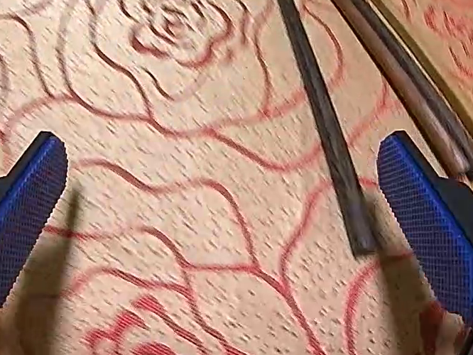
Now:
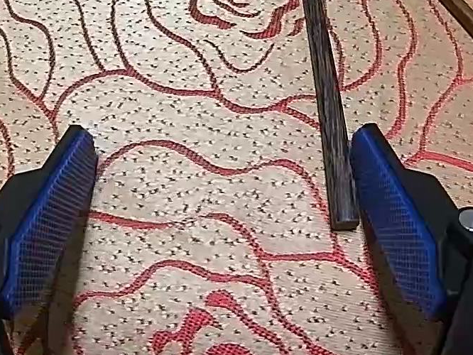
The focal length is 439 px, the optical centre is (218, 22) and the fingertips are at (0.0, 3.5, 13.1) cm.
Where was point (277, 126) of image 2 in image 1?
[203, 149]
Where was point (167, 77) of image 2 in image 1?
[107, 102]
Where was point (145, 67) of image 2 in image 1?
[87, 94]
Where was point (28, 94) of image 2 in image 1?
out of view
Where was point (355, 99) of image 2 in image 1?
[279, 124]
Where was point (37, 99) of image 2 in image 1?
out of view
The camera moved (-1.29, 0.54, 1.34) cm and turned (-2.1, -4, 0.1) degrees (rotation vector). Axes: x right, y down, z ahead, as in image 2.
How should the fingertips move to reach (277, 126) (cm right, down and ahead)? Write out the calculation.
Match in image 1: (203, 149)
Lens distortion: small
Corrected for the turn = (203, 149) rotated by (2.1, 4, -0.1) degrees = (234, 132)
Shift in x = 234 − 277 = -43 px
Pixels from centre = 234 − 218 = 16 px
Depth = (focal length × move right − pixels from centre × move ahead) ÷ shift = (439 × (-1.29) − 16 × 1.34) ÷ (-43) = (-566.31 − 21.44) ÷ (-43) = -587.75 ÷ (-43) = 13.7 cm
Right of the camera = (x − centre x) × depth ÷ focal length = (277 − 218) × 13.7 ÷ 439 = 1.8 cm
Down from the camera = (y − centre y) × depth ÷ focal length = (126 − 22) × 13.7 ÷ 439 = 3.2 cm
Offset = (right, down, depth) − fingertips = (1.8, 3.2, 13.7) − (0.0, 3.5, 13.1) = (1.8, -0.3, 0.6) cm
Between the fingers? maybe
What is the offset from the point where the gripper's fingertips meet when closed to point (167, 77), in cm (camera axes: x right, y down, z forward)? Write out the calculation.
Match in image 1: (107, 102)
Lens distortion: too large to triangulate
Estimated depth ≈ 14.5 cm
Right of the camera = (x − centre x) × depth ÷ focal length = (167 − 218) × 14.5 ÷ 439 = -1.7 cm
Down from the camera = (y − centre y) × depth ÷ focal length = (77 − 22) × 14.5 ÷ 439 = 1.8 cm
Offset = (right, down, depth) − fingertips = (-1.7, 1.8, 14.5) − (0.0, 3.5, 13.1) = (-1.7, -1.7, 1.4) cm
Between the fingers? no
